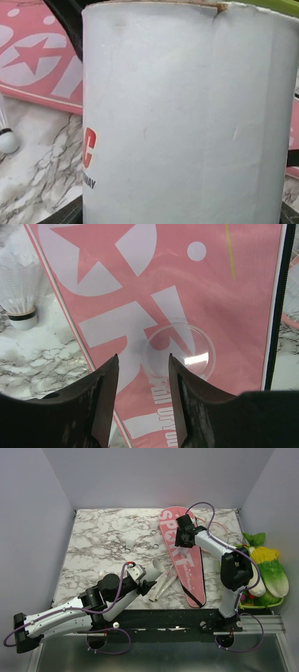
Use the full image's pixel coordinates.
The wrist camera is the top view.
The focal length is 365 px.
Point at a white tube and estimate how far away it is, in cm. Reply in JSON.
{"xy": [177, 189], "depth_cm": 8.6}
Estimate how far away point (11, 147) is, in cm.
43.4
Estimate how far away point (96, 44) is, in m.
0.088
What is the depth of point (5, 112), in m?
0.479
